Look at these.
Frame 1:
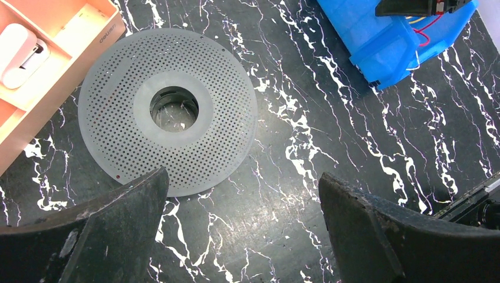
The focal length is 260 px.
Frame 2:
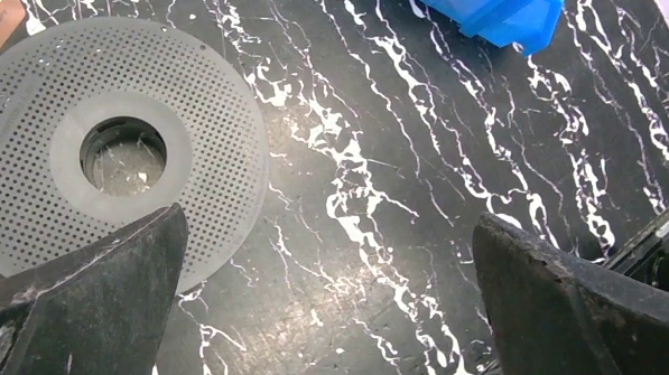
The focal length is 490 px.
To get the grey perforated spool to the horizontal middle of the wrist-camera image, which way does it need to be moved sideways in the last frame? Right.
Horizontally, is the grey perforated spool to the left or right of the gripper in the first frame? Left.
